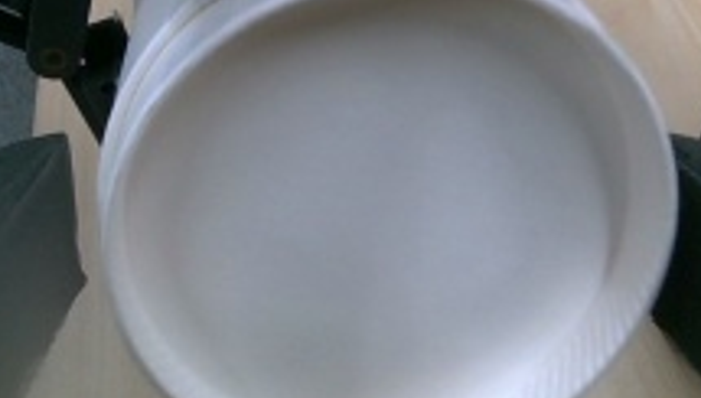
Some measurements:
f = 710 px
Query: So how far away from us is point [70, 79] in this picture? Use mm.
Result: It's 116mm away.
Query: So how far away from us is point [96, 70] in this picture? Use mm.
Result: It's 118mm away.
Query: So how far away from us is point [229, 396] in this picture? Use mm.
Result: It's 72mm away.
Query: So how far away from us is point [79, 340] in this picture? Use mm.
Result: It's 227mm away.
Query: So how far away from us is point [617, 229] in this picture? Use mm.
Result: It's 78mm away.
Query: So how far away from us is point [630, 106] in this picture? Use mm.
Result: It's 67mm away.
